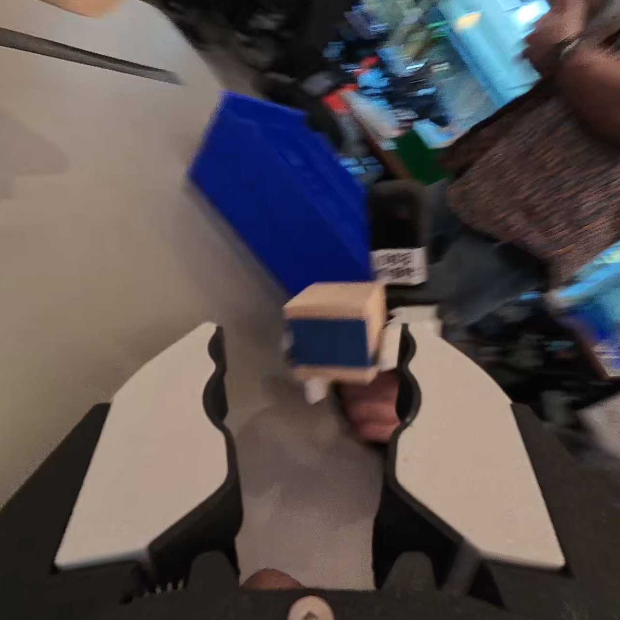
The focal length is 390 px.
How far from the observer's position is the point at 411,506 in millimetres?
64

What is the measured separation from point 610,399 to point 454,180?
0.515m

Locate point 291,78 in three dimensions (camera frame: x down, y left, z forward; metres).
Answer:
(-1.177, 0.089, 2.167)

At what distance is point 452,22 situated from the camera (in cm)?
484.0

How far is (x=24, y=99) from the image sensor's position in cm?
36.3

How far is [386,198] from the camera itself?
29.4cm

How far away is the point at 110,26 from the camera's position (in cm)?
56.6

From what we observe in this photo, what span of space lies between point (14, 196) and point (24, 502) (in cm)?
30.3

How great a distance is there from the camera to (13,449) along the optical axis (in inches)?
7.76

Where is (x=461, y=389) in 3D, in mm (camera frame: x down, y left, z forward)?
(20, -37, 92)

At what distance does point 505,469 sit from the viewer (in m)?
0.070

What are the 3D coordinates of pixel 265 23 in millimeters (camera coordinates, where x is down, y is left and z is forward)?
(-2353, 368, 3552)

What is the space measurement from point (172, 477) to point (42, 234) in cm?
28.9

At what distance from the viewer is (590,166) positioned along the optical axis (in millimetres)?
765

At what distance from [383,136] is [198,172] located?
151.6 cm

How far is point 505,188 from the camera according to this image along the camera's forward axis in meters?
0.790

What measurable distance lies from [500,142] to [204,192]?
669 millimetres
